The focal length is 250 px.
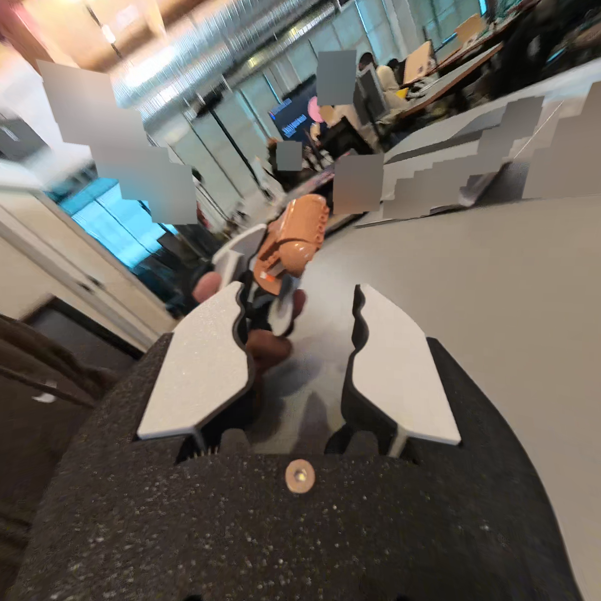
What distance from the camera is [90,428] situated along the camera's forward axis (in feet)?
0.199

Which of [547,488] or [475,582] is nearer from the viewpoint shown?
[475,582]

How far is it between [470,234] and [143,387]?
1.027ft

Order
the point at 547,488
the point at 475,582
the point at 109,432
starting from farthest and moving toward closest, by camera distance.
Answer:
the point at 547,488 → the point at 109,432 → the point at 475,582

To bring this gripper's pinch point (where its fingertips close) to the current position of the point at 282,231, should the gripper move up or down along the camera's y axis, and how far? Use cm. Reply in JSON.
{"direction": "up", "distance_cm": 3.3}

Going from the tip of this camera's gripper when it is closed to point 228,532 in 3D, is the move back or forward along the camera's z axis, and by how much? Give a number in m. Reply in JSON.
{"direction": "back", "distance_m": 0.102}

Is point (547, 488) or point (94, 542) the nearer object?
point (94, 542)

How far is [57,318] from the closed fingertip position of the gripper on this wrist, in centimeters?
71.1

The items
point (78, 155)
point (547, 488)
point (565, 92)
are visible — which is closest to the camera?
point (547, 488)

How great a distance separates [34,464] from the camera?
0.570 ft

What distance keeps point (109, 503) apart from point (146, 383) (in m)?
0.029

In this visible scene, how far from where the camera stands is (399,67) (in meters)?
2.788

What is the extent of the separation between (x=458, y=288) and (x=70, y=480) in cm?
25.7

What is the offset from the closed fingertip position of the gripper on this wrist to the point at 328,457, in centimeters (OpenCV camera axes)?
(0.6, 4.2, -9.1)

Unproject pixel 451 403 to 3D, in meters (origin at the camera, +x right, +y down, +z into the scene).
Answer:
(0.041, 0.028, 0.069)

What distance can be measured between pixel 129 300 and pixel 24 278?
1214 millimetres

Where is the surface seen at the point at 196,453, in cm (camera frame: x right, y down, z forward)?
(-2.7, 3.9, 6.4)

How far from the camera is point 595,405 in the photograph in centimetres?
12.2

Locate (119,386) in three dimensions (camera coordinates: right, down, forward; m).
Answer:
(-0.051, 0.024, 0.071)

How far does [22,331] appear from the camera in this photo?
0.270 meters

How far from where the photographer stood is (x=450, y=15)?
4.952 m

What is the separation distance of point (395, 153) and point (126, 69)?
15.244 feet

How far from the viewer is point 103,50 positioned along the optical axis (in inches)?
135.62

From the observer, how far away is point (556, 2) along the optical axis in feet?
7.386

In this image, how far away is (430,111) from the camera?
11.474 ft

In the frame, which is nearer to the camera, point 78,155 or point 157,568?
point 157,568

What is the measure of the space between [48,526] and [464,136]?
684 mm
